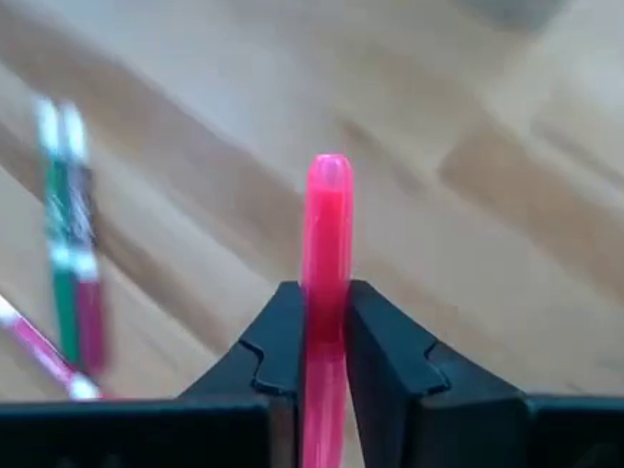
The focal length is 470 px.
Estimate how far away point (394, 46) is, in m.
0.236
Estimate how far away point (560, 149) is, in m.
0.214
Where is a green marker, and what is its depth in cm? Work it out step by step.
Location: (53, 142)
Edges: (49, 101), (73, 363)
Span in pixels = √((73 - 49)² + (363 - 101)²) = 263 px
Physical span ≈ 14.5 cm
Distance from the camera = focal length × physical span / span in pixels = 470 × 14.5 / 263 = 25.9 cm
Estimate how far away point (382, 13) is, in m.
0.239
